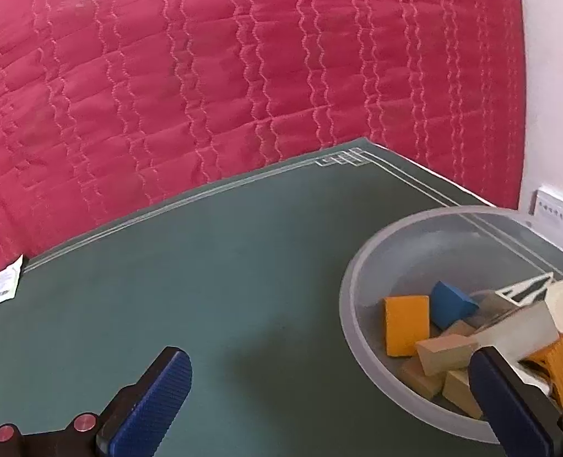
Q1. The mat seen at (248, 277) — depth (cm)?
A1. 31.7

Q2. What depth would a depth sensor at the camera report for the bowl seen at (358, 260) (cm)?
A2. 25.0

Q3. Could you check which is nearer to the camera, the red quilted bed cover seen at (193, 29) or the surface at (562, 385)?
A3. surface at (562, 385)

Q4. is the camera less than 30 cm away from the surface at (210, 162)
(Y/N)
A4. N

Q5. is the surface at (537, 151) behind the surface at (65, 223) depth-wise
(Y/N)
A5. Y

